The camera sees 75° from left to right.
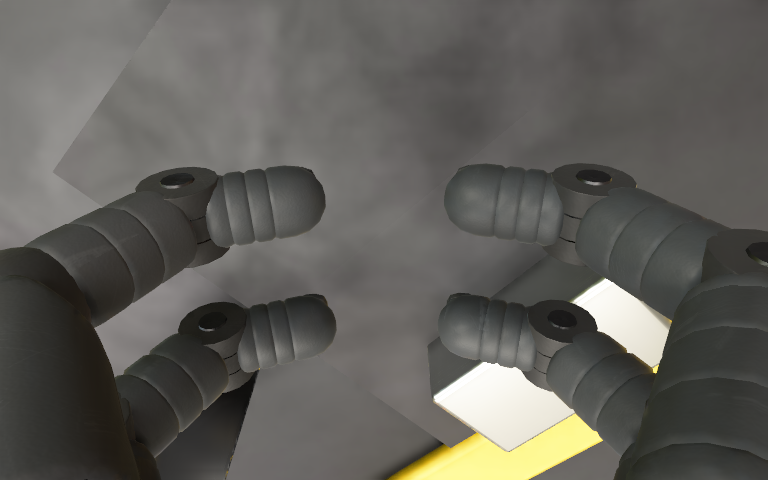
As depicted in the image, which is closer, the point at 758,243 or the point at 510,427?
the point at 758,243

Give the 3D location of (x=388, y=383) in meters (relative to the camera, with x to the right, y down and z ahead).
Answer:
(0.002, 0.070, 0.242)

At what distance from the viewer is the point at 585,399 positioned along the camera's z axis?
105mm

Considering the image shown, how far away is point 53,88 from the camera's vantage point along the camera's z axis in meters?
0.179

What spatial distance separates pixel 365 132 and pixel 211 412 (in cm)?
13.2

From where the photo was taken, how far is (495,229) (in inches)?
4.11

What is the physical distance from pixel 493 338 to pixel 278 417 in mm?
184

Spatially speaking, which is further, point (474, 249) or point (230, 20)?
point (474, 249)

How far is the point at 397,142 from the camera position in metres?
0.179

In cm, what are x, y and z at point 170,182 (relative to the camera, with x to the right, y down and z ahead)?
(-4.3, -1.2, 10.0)

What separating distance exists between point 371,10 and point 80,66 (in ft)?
0.344

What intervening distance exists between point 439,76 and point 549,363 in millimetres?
100

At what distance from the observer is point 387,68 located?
166mm

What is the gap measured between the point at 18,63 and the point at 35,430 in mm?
176

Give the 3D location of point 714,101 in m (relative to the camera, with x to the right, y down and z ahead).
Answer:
(0.113, -0.047, 0.170)

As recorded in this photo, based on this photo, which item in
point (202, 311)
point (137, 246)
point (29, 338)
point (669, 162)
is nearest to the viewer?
point (29, 338)

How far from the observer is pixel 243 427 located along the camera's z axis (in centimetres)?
27.2

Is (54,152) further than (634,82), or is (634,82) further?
(54,152)

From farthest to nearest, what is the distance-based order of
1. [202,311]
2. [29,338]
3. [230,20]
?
[230,20], [202,311], [29,338]

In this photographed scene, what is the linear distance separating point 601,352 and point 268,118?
12.9cm

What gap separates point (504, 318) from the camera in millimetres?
121

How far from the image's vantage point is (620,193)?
0.302 feet

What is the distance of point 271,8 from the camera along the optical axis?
0.514 ft
